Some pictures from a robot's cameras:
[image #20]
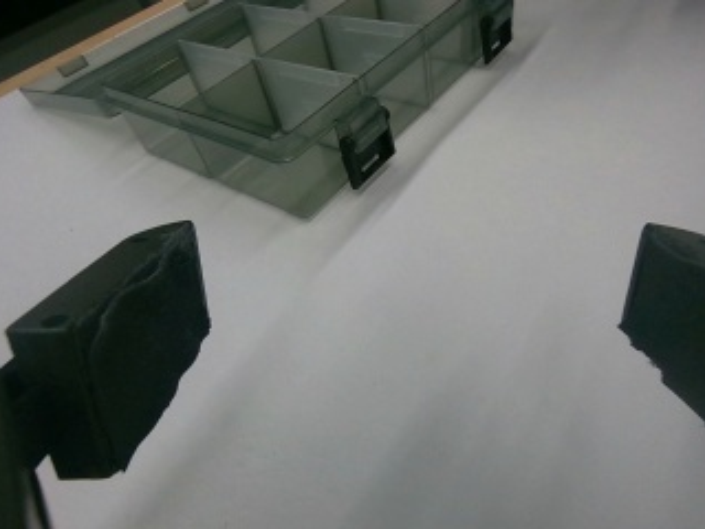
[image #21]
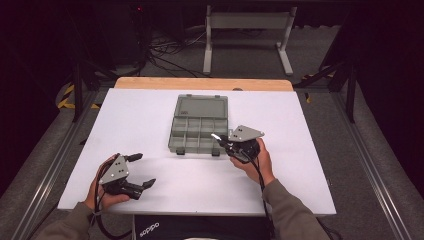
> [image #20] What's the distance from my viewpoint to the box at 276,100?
About 238 mm from the camera.
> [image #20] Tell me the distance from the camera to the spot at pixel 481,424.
The spot at pixel 481,424 sits about 133 mm away.
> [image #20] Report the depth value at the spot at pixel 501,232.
180 mm from the camera.
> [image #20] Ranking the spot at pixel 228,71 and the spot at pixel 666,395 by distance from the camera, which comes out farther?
The spot at pixel 228,71 is farther.
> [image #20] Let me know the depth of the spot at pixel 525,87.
About 246 mm from the camera.
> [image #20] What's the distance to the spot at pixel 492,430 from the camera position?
Roughly 131 mm.
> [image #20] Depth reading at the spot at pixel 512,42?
Approximately 282 mm.
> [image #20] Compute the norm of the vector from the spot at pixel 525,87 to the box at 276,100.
It's about 129 mm.
